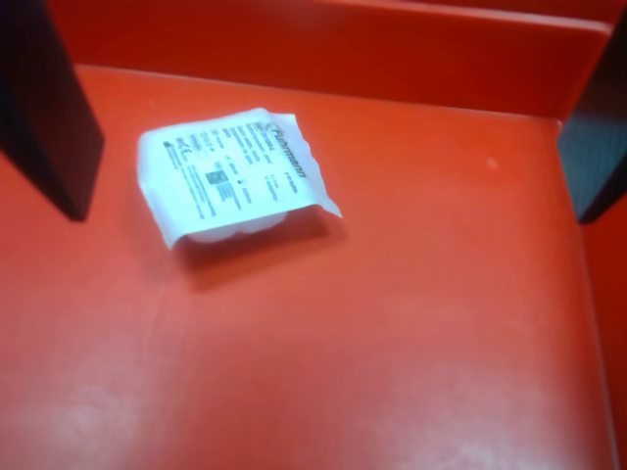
(1) camera to the spot at [598, 350] distance pls
Solution: 261 mm
(2) How far back from the lens is the spot at [148, 412]?
Solution: 235 mm
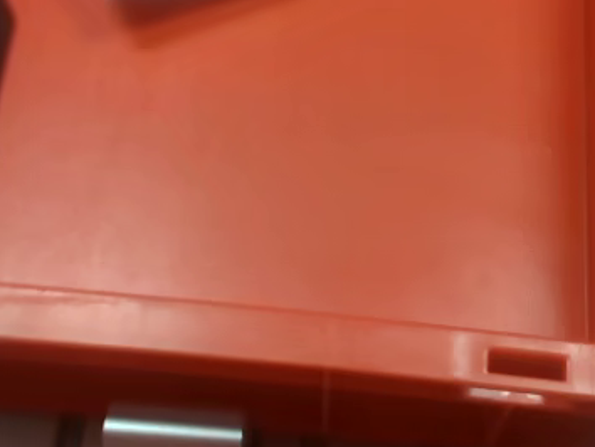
(3) camera to the spot at [215, 12] distance pls
Solution: 415 mm
(4) How far back from the lens is the spot at [110, 316]?
Solution: 280 mm
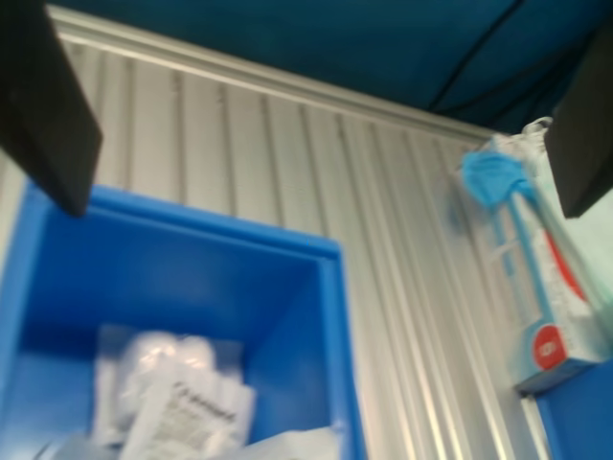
(5) camera to the spot at [331, 257] distance pls
Solution: 300 mm
(6) How far back from the lens is the spot at [222, 383]?
Solution: 323 mm
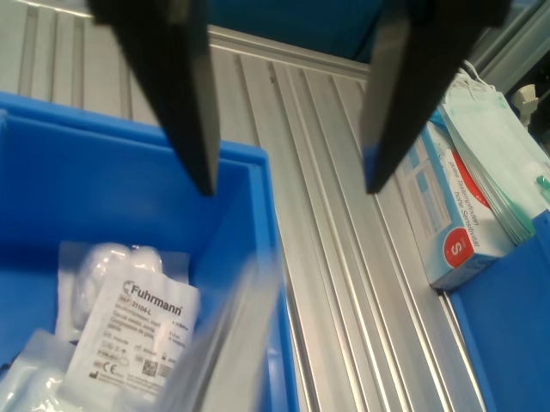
(7) camera to the spot at [522, 190] distance pls
Solution: 483 mm
(8) How far back from the lens is the spot at [516, 74]?
Solution: 631 mm
